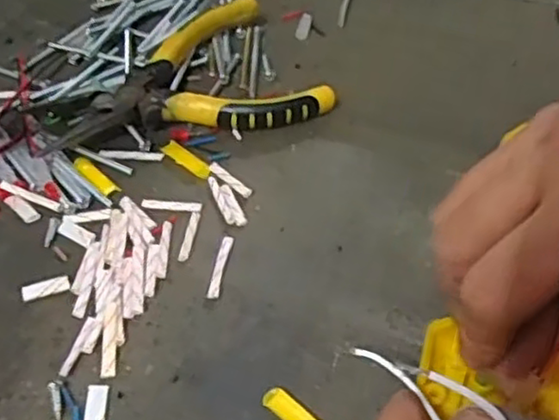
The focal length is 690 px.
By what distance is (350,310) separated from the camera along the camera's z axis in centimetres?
27.8

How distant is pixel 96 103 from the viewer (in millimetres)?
353

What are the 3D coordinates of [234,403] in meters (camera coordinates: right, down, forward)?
(-0.016, 0.071, 0.251)

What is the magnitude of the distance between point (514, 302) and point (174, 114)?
215 mm

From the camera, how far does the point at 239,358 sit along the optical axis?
0.265m

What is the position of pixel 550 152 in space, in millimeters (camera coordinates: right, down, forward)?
(77, -16, 194)

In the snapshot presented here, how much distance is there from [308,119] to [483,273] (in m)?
0.179

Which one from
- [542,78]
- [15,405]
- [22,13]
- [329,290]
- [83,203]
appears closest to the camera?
[15,405]

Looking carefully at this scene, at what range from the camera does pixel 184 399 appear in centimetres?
25.3

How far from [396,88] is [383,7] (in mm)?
78

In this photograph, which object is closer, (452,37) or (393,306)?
(393,306)

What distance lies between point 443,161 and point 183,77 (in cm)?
15.4

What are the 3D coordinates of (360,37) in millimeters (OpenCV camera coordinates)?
(48, -103, 410)

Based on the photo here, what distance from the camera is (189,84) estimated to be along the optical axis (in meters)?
0.387

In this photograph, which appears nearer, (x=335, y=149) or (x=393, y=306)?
(x=393, y=306)

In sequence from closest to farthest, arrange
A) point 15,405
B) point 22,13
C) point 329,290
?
point 15,405 < point 329,290 < point 22,13

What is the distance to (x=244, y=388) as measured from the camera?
255mm

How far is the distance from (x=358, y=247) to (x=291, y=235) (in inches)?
1.20

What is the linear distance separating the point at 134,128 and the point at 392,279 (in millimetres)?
155

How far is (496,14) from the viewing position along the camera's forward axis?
1.391 ft

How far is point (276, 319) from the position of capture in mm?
276

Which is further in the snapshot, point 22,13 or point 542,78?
point 22,13

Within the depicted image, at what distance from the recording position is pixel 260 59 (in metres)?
0.395
